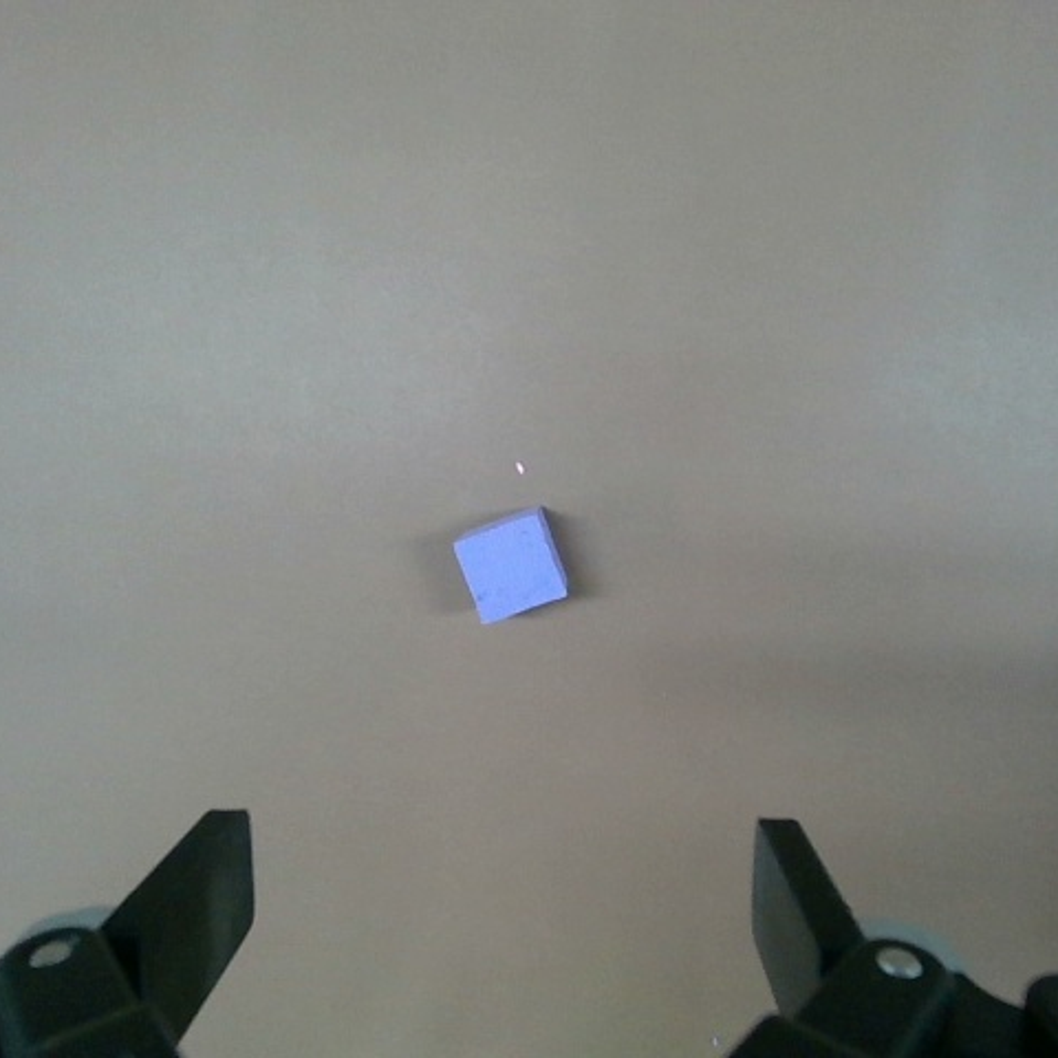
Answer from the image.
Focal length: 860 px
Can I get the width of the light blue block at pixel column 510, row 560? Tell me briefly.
The light blue block at pixel column 510, row 560 measures 6.3 centimeters across.
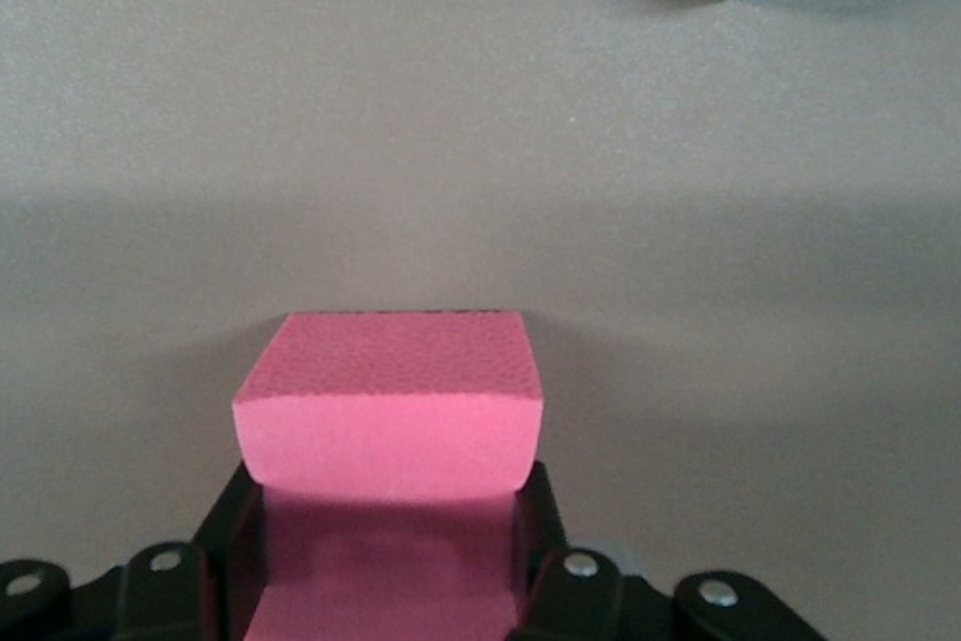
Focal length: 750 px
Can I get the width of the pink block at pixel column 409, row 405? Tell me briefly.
The pink block at pixel column 409, row 405 measures 5.8 centimeters across.
